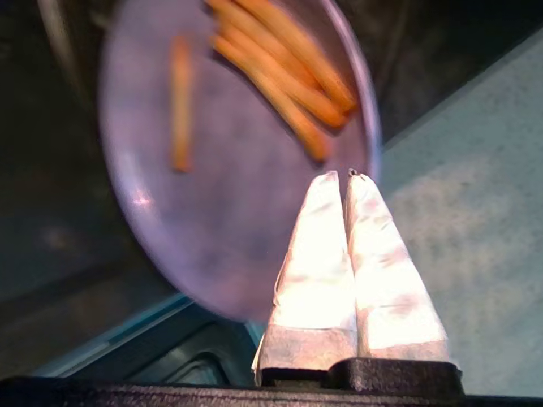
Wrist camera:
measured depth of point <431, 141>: 0.204 m.
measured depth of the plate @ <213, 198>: 0.220 m.
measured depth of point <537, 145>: 0.172 m.
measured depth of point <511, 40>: 0.168 m.
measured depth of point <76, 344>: 0.263 m.
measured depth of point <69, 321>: 0.265 m.
